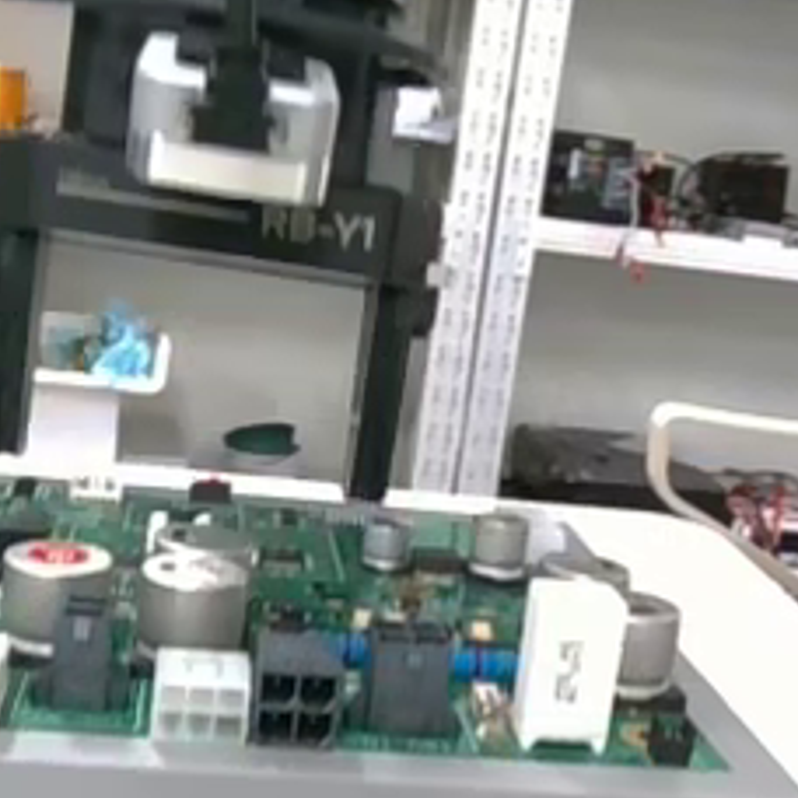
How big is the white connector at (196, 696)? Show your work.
Actual span ≈ 1.4 cm
Opposite edges: (152, 696), (250, 696)
Span in the image = 250 - 152 = 98 px
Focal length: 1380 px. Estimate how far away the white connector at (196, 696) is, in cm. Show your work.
Depth = focal length * actual span / span in the image = 1380 * 1.4 / 98 = 19.7 cm
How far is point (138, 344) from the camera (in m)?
2.66
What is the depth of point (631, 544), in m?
0.97
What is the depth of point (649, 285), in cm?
298.4
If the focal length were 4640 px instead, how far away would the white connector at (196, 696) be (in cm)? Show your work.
Depth = focal length * actual span / span in the image = 4640 * 1.4 / 98 = 66.3 cm
